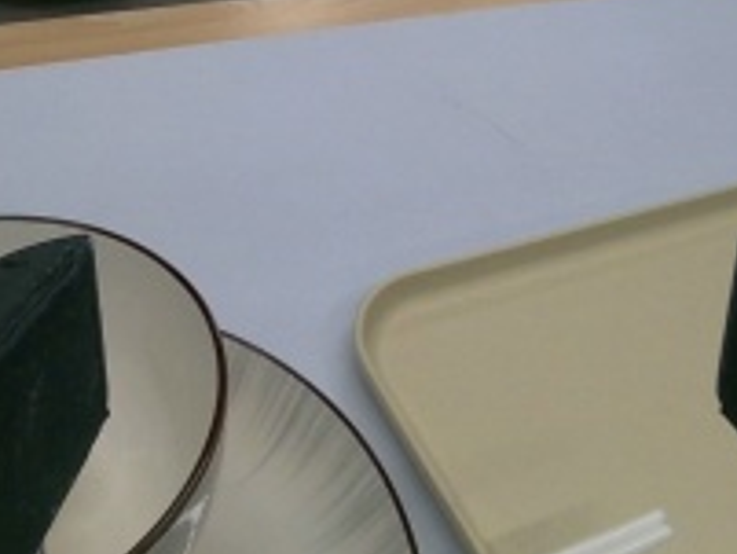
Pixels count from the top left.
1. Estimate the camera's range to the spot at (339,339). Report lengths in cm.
28.0 centimetres
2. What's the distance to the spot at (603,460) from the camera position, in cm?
25.3 centimetres
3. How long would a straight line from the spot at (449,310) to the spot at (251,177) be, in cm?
10.9 centimetres
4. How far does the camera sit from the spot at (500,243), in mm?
328 millimetres
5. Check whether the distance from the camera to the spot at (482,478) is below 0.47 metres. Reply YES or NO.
YES
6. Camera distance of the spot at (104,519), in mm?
196 millimetres
